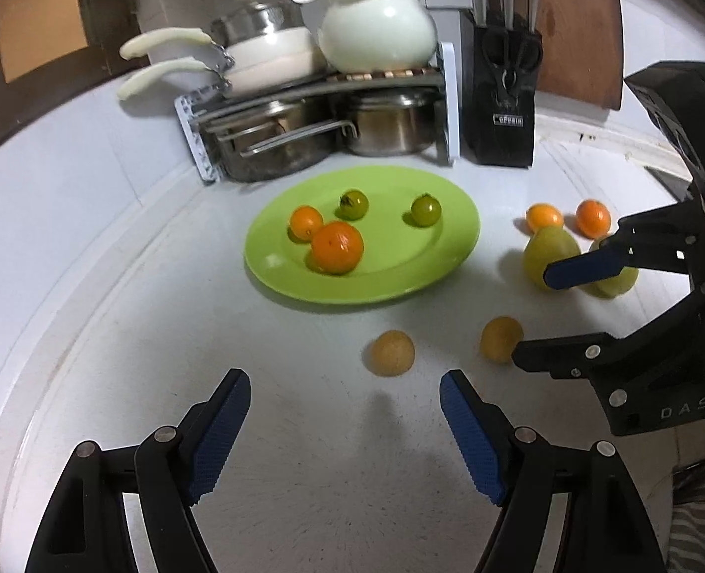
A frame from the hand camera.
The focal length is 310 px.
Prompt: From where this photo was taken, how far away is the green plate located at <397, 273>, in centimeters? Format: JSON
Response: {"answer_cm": 22.8}

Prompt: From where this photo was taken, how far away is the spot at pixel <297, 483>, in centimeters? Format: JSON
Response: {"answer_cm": 14.1}

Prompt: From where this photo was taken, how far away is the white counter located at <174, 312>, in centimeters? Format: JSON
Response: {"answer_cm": 25.4}

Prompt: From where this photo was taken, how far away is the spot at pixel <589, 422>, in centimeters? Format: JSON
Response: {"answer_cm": 13.1}

